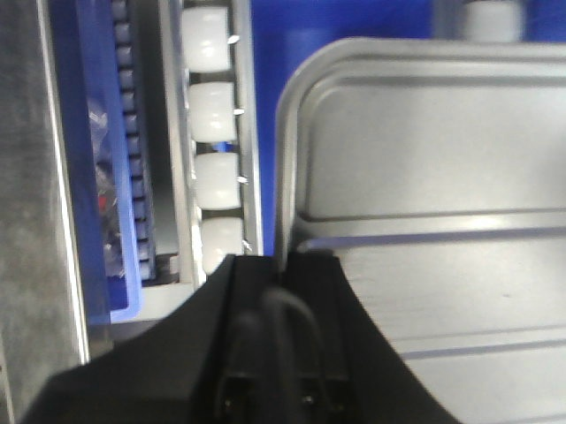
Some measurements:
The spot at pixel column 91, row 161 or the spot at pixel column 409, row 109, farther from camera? the spot at pixel column 91, row 161
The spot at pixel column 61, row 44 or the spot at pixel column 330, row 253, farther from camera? the spot at pixel column 61, row 44
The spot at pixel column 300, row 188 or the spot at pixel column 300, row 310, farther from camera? the spot at pixel column 300, row 188
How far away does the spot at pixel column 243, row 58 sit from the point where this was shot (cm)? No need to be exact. 21 cm
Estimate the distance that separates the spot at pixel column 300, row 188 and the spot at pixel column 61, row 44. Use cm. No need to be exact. 15 cm
